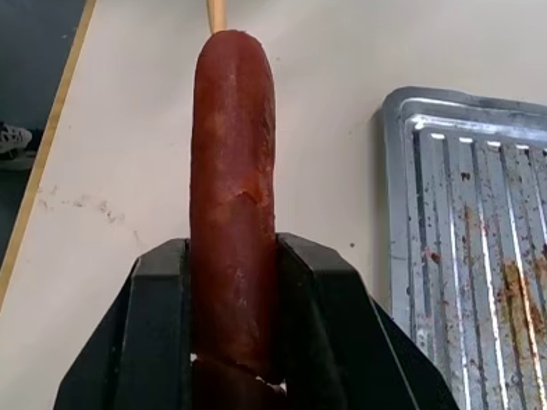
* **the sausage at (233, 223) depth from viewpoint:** 88 mm
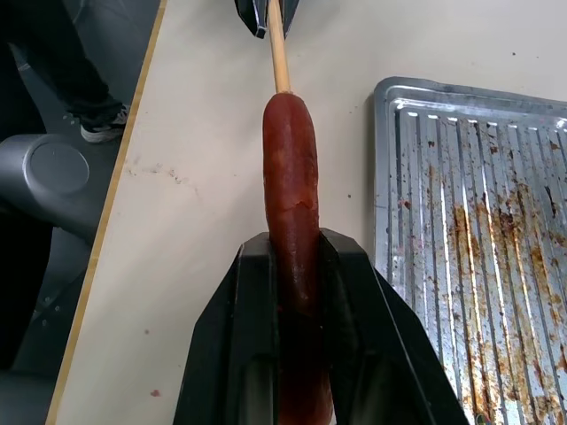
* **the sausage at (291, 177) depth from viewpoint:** 90 mm
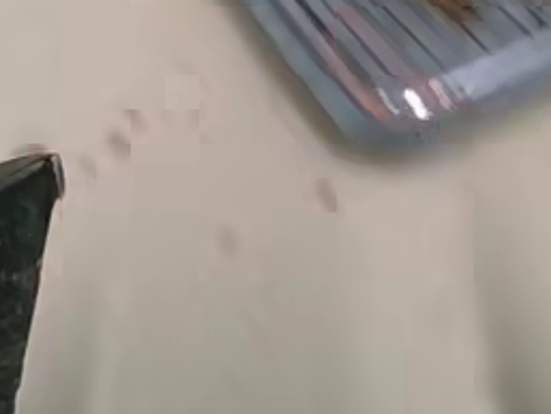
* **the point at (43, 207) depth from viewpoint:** 97 mm
